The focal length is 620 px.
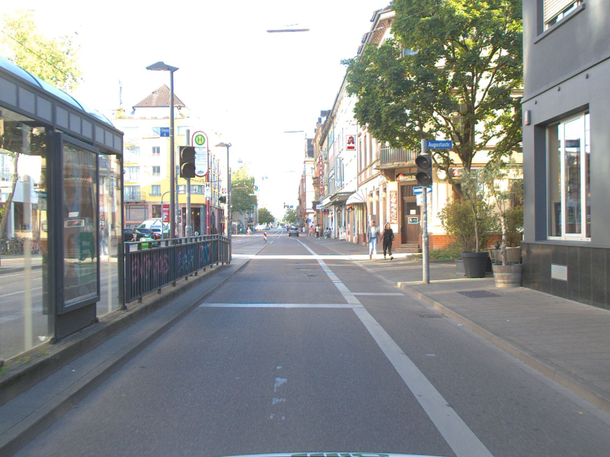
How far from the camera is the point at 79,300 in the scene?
279 inches

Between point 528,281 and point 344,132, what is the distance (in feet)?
148

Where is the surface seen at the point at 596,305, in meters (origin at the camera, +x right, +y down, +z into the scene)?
(4.80, 1.21, 10.12)

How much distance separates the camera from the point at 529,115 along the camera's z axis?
13183 mm

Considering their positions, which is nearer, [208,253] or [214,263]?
[208,253]

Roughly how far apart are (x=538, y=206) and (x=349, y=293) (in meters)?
4.44

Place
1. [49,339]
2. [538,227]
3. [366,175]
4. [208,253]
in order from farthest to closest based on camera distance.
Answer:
[366,175] → [208,253] → [538,227] → [49,339]

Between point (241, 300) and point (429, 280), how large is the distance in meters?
5.42

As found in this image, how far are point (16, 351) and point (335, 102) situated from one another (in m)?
58.3

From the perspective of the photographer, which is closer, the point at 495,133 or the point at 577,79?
the point at 577,79

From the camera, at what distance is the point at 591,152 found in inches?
436

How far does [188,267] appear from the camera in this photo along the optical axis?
14.1 metres

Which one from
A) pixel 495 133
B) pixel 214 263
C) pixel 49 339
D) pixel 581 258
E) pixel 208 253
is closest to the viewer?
pixel 49 339

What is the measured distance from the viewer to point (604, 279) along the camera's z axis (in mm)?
10271

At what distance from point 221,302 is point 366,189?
99.4ft

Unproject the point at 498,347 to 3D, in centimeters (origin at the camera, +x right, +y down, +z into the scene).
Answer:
(242, 143, 773)

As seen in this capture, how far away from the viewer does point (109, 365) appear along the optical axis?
6.29m

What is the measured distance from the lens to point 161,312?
9882mm

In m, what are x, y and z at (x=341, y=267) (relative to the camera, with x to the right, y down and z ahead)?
(1.36, 1.37, 22.87)

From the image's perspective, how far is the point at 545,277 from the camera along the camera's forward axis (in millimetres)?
12660

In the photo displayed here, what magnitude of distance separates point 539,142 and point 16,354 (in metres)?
10.9

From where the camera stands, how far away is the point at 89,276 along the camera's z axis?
7398 mm

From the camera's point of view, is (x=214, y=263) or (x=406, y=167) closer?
(x=214, y=263)
